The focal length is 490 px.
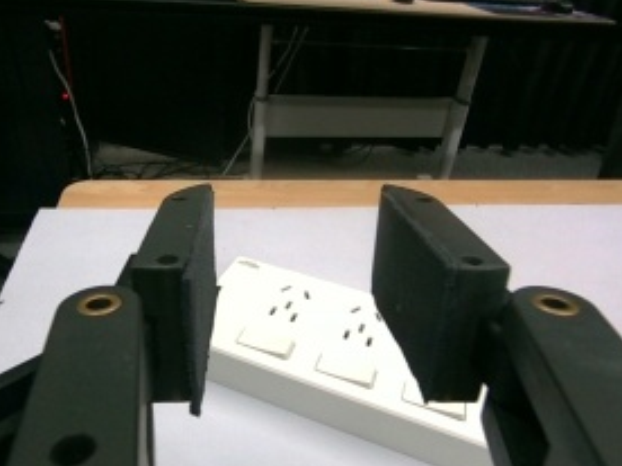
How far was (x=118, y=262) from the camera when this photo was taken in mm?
347

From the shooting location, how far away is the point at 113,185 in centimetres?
48.8

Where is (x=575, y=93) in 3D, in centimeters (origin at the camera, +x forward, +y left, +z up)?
(262.8, -132.7, 70.4)

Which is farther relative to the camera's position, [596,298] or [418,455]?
[596,298]

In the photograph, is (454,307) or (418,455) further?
(418,455)

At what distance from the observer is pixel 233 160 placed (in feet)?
6.672

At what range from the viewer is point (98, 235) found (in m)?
0.373

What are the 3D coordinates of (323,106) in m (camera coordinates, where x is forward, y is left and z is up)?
(1.753, -0.039, 0.444)

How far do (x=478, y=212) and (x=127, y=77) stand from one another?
1.684 metres

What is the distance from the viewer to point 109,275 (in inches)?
13.05

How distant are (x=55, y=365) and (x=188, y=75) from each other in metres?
1.929

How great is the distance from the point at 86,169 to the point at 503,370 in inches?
71.19

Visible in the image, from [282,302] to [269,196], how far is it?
231 mm

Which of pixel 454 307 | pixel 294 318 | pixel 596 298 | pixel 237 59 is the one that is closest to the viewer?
pixel 454 307

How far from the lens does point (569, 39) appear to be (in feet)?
4.431

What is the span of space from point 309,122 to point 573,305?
173.8 centimetres

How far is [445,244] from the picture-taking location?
0.295 feet

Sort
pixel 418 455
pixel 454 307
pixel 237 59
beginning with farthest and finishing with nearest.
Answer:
pixel 237 59
pixel 418 455
pixel 454 307

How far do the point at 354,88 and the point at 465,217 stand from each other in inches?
76.83

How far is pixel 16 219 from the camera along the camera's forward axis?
1.275 m

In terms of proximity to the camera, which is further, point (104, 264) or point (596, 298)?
point (596, 298)

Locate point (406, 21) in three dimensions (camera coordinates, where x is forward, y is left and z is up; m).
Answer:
(1.217, -0.226, 0.509)

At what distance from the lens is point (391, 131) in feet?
6.107
